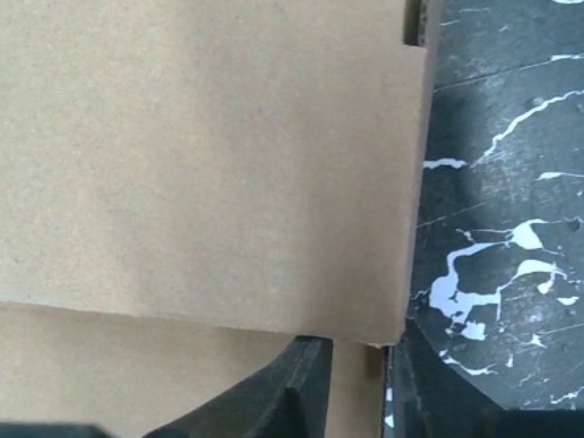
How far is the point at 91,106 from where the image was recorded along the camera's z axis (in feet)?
0.41

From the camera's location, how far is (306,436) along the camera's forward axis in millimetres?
111

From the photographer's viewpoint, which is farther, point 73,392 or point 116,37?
point 73,392

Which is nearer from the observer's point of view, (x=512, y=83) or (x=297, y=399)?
(x=297, y=399)

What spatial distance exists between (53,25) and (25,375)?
11.4 centimetres

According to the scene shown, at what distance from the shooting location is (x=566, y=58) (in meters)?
0.16

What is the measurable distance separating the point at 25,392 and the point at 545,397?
0.541 feet

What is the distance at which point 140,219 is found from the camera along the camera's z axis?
0.12m

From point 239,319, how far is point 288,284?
0.01 m

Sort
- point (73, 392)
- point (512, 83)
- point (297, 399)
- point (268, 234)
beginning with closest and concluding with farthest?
1. point (297, 399)
2. point (268, 234)
3. point (512, 83)
4. point (73, 392)

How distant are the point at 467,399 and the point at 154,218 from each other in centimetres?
7.3

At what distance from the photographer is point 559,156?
16.0cm

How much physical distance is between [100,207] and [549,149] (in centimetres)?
12.1

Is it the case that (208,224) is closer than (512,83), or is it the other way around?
(208,224)

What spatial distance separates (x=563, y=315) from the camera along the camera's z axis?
16.7 centimetres

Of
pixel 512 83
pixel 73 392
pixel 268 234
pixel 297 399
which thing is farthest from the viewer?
pixel 73 392

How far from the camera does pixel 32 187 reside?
129 mm

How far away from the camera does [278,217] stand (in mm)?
119

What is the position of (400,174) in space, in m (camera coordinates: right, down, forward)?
(0.022, -0.009, 0.114)

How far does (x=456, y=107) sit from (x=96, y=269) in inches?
4.17

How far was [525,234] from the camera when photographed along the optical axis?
0.545 feet

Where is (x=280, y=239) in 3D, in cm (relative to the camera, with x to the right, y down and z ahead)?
(-0.2, 0.4, 12.0)

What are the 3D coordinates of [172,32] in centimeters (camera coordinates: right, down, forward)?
(-2.2, -3.6, 11.8)
